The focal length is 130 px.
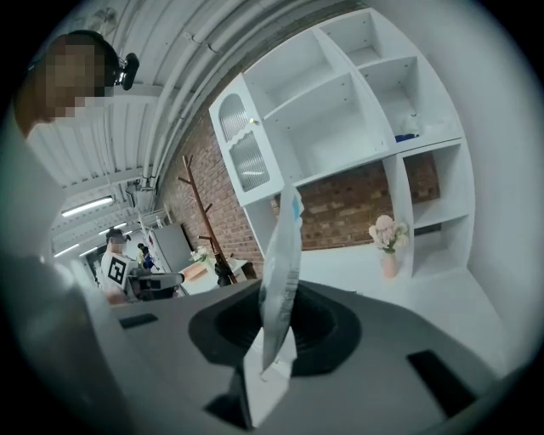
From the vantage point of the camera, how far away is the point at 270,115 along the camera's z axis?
45.7cm

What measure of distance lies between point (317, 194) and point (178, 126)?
1763 mm

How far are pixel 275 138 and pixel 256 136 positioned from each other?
3.48 inches

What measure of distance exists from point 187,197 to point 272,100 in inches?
69.08

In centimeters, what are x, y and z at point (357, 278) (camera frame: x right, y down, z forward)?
(39.0, 29.2, 52.6)

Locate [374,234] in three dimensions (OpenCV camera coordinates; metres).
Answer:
(0.357, 0.060, 0.401)

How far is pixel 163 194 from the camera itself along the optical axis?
241.1cm

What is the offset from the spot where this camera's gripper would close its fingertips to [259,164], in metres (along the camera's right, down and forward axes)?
(-0.067, -0.291, 0.442)

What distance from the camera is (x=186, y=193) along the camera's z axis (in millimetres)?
1684

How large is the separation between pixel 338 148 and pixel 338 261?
2.023 ft

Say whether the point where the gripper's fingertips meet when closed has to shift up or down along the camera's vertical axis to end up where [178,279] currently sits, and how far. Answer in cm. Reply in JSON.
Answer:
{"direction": "down", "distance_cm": 9.3}

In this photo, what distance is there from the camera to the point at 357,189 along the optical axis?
64.0cm

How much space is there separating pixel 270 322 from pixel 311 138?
2.464ft

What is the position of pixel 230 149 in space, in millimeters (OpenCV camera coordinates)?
(-234, -353, 597)

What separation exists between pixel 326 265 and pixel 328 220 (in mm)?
277

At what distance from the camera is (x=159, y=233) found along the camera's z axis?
1.738m

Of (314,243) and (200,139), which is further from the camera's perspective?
(200,139)

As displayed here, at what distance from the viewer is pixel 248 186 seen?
620 mm

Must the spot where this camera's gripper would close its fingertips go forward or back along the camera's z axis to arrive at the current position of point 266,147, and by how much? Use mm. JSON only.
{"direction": "forward", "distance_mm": 384}

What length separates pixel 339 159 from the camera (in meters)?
0.575

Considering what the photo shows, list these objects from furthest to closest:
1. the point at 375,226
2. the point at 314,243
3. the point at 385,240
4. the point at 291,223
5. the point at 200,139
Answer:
the point at 200,139 → the point at 314,243 → the point at 375,226 → the point at 385,240 → the point at 291,223

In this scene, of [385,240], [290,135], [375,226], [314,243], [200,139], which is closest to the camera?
[385,240]

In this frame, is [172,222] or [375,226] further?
[172,222]

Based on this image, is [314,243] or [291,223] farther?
[314,243]

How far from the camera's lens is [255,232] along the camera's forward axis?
2.324 feet

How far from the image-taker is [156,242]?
1.678 meters

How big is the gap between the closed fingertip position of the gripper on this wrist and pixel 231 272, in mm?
835
